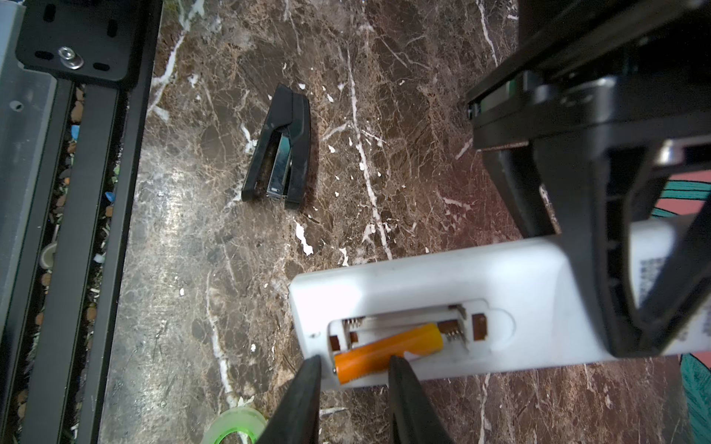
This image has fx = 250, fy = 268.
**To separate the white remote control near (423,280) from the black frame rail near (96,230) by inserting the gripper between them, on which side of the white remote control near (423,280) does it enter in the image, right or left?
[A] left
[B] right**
A

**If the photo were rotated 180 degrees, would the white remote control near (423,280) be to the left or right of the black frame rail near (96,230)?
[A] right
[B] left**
B

